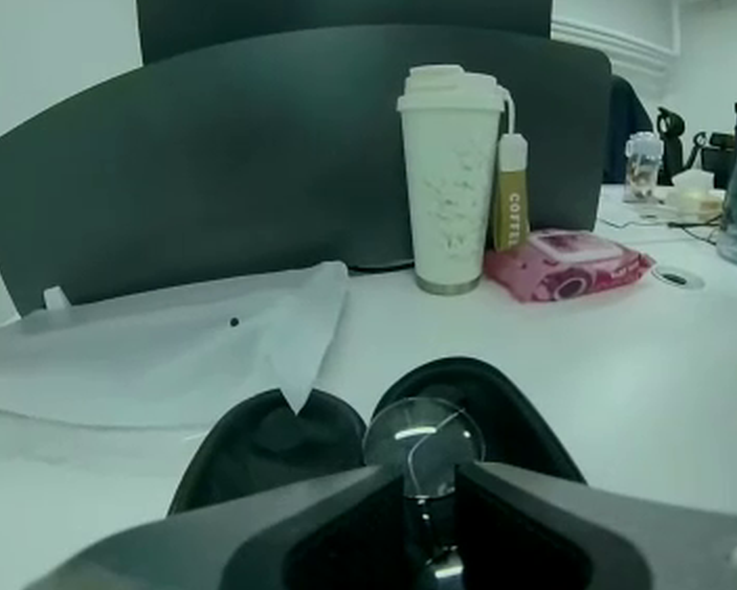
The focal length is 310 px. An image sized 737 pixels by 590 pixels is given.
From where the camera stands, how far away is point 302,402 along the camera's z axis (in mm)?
153

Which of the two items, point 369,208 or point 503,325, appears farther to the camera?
point 369,208

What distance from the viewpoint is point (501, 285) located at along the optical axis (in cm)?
29.5

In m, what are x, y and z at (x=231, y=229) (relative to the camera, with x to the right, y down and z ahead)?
(-0.143, -0.068, 0.320)

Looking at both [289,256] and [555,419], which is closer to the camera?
[555,419]

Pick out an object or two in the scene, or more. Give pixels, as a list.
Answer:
- open glasses case (246,471)

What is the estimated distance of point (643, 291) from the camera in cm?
25.0

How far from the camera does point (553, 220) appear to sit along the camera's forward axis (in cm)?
32.6

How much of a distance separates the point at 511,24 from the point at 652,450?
559 millimetres

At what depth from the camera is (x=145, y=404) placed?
0.18 m

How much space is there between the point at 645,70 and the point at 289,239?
452.7 cm

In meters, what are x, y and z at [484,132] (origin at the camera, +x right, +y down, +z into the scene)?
(0.085, -0.126, 0.215)

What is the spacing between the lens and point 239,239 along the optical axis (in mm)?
326

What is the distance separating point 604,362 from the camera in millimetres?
179

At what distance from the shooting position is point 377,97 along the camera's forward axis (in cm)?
27.1

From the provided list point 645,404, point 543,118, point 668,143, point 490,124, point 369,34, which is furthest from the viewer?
point 668,143

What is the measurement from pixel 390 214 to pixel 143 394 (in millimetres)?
266

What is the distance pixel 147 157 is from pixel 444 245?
30.7cm
